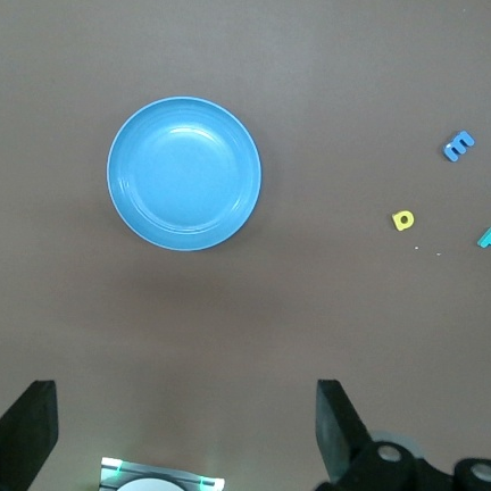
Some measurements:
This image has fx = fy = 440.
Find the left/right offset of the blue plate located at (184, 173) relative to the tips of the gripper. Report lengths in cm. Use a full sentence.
Centering the tool tip on the blue plate located at (184, 173) calls for a sideways translation of 3.2 cm left.

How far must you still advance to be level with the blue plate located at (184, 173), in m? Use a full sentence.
Along the tool axis, the blue plate located at (184, 173) sits beyond the tool tip by 0.425 m.

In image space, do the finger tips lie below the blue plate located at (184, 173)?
Yes.

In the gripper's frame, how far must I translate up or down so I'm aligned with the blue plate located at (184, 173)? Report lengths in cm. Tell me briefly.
Shift 9.1 cm up.

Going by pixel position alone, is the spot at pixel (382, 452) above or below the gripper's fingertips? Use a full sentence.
In the image, the spot at pixel (382, 452) is below the gripper's fingertips.

